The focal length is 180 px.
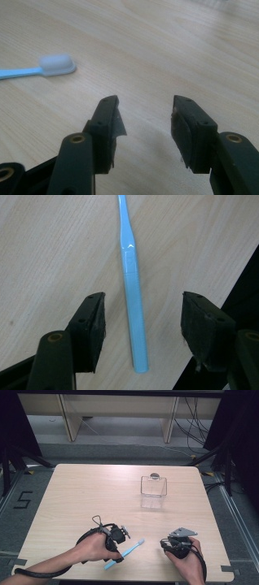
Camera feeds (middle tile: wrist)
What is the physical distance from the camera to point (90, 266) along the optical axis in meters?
0.144

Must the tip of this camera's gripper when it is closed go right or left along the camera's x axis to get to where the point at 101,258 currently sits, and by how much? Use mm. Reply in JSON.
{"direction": "left", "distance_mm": 33}

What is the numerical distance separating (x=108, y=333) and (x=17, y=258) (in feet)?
0.306

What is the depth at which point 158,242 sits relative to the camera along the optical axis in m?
0.149

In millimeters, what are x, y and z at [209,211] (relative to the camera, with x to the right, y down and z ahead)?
(70, -70, 152)

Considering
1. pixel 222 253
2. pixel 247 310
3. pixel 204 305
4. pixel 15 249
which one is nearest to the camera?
pixel 204 305

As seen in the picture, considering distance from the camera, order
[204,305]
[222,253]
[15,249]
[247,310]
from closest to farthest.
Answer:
1. [204,305]
2. [15,249]
3. [222,253]
4. [247,310]

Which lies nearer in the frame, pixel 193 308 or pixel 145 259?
pixel 193 308

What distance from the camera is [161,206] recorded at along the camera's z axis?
14.7cm

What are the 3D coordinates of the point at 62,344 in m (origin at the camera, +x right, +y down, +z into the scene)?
(-0.024, 0.019, 0.064)

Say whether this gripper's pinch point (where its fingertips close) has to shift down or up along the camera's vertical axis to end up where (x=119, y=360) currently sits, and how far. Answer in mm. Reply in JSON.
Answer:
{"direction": "down", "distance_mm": 52}

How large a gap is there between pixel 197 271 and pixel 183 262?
0.015 metres

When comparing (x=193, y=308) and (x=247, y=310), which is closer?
(x=193, y=308)

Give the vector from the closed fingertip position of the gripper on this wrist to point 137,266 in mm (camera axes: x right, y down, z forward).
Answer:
(-3, -28, 29)

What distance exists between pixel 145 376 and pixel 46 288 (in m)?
0.114

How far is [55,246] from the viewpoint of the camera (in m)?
0.139

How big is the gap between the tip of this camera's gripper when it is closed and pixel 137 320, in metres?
0.034

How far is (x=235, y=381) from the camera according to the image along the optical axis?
6.6cm

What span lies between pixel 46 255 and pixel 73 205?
1.77 inches

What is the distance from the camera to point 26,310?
14.1cm

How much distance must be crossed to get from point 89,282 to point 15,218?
7.3 centimetres

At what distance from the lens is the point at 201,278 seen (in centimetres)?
15.6

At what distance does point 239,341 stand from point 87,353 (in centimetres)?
5.9

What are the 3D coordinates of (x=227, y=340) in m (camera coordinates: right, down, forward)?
(0.040, 0.020, 0.071)

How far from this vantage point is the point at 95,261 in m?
0.144

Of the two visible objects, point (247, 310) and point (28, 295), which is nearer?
point (28, 295)

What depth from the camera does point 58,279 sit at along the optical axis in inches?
5.58
